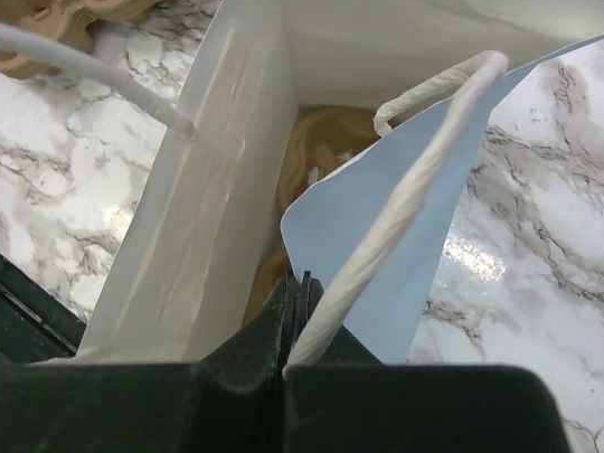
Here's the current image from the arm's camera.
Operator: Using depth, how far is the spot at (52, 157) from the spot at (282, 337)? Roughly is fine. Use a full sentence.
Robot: Measured point to point, the spot at (52, 157) and the spot at (282, 337) are 45 cm apart.
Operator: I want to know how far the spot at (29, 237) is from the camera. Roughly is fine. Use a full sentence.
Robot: The z-distance from the camera to the spot at (29, 237) is 46 cm.
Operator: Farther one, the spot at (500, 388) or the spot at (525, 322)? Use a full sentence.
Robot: Of the spot at (500, 388) and the spot at (525, 322), the more distant from the viewpoint is the spot at (525, 322).
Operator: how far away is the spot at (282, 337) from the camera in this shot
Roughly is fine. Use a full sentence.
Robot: The camera sees the spot at (282, 337) at a depth of 9 cm.
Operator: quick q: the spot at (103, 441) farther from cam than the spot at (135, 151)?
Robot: nope
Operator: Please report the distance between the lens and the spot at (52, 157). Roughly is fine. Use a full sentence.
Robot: The spot at (52, 157) has a depth from the camera of 46 cm.
